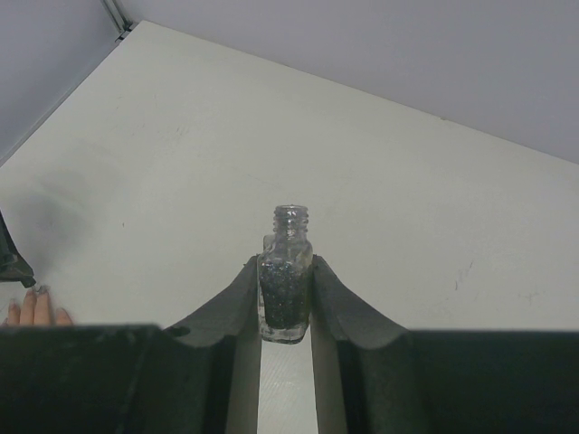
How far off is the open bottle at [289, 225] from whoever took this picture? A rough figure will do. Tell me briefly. From the lens, the open bottle at [289, 225] is about 13 cm away.
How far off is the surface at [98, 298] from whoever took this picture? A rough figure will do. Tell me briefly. From the lens, the surface at [98, 298] is about 53 cm away.
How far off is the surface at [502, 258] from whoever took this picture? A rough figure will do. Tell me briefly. From the lens, the surface at [502, 258] is about 52 cm away.
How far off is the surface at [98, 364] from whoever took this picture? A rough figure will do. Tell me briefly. From the lens, the surface at [98, 364] is about 3 cm away.
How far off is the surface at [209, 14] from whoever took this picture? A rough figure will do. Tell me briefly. From the lens, the surface at [209, 14] is about 70 cm away.
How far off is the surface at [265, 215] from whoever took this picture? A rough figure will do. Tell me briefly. From the lens, the surface at [265, 215] is about 58 cm away.
